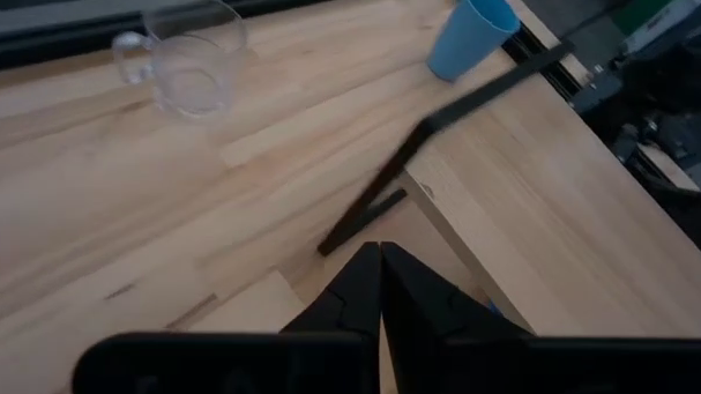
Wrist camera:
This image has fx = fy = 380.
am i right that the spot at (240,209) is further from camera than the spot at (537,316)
Yes
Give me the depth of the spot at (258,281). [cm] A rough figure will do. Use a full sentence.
In this image, the depth of the spot at (258,281) is roughly 29 cm.
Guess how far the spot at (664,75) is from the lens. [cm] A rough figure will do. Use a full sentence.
Measured from the camera, the spot at (664,75) is 49 cm away.
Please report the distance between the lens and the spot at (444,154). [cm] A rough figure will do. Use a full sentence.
The spot at (444,154) lies at roughly 23 cm from the camera.
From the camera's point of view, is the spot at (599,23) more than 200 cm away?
Yes
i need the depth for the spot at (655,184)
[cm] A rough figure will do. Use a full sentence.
The distance between the lens and the spot at (655,184) is 57 cm.
